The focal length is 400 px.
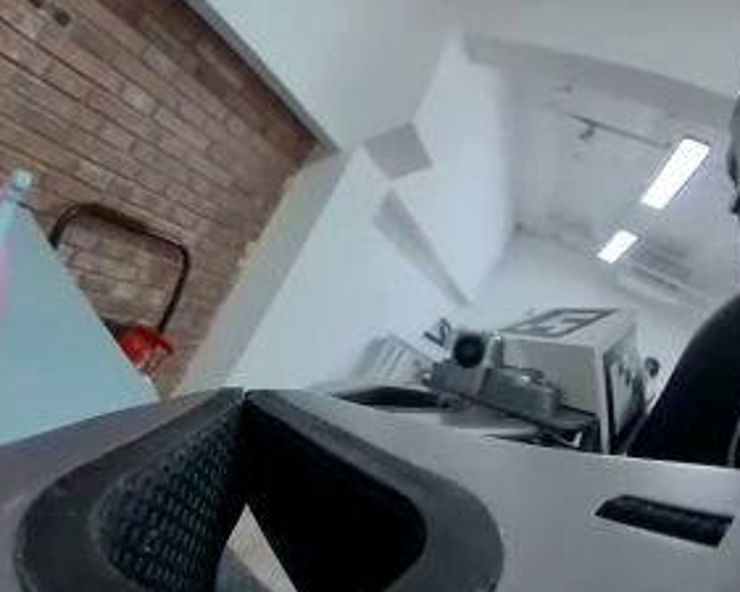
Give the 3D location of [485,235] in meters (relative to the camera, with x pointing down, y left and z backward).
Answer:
(-0.624, -1.274, -4.485)

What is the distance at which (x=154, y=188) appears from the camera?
1002 mm

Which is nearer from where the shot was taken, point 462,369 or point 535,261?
point 462,369

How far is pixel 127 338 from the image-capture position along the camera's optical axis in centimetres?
70.5

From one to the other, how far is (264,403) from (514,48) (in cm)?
186.3

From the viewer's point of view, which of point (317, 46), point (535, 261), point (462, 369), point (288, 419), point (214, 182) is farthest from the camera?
point (535, 261)

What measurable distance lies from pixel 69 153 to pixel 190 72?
16.52 inches

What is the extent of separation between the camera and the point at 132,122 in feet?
2.742

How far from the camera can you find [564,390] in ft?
0.678

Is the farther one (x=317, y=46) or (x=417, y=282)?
(x=417, y=282)

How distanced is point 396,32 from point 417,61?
14.5cm

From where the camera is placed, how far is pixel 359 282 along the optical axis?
8.300ft

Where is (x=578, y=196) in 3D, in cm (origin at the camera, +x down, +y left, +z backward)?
(-105.9, -249.9, -468.1)

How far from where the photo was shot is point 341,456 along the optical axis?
0.283 ft

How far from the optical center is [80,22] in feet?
1.900

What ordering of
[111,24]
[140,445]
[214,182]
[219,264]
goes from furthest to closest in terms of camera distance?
1. [219,264]
2. [214,182]
3. [111,24]
4. [140,445]

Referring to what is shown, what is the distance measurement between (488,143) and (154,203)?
2.802 meters

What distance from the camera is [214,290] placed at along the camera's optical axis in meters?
1.480

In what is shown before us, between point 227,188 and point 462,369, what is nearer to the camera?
point 462,369

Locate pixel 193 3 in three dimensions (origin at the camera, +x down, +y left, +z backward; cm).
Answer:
(-71.3, 39.5, -73.1)

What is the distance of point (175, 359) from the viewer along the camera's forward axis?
1479 millimetres

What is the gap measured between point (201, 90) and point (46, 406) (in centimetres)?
97.8

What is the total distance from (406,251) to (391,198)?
2.897ft
